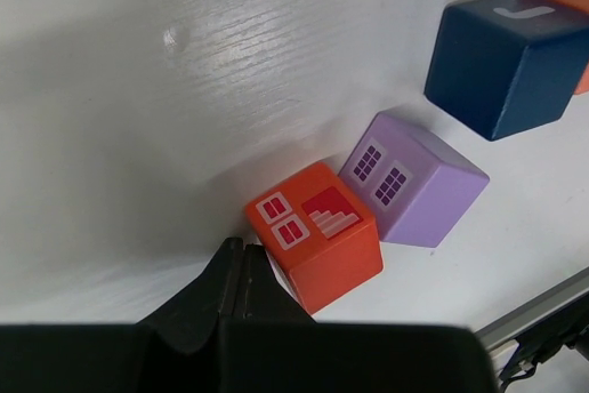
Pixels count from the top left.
Query: Taking the purple block near 422,185 as the reference point, is the red-orange block near 311,222 to the right or to the left in the picture?
Result: left
Query: Which side of the image would the dark blue block near 514,53 move toward on its way to the red-orange block near 311,222, the left or the right?
Result: left
Query: To get the purple block near 422,185 to the dark blue block near 514,53, which way does it have to go in the frame: down or up?
Result: up
Query: Do you think the red-orange block near 311,222 is narrow enough for the gripper fingers if they open to 0.7 inches?
Result: no
